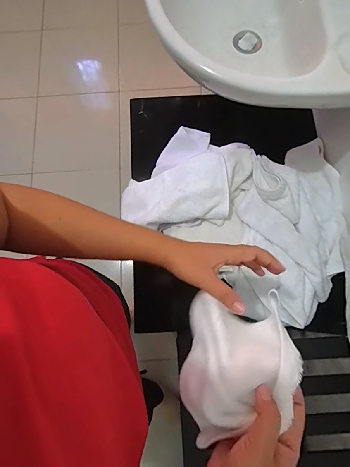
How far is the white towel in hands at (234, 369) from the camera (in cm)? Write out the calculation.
Edge pixels: (205, 292), (205, 449)
Actual span ≈ 17.2 cm
Span in pixels = 449 − 292 = 157 px
Focal length ≈ 310 px
Depth = focal length × actual span / span in pixels = 310 × 17.2 / 157 = 34.0 cm
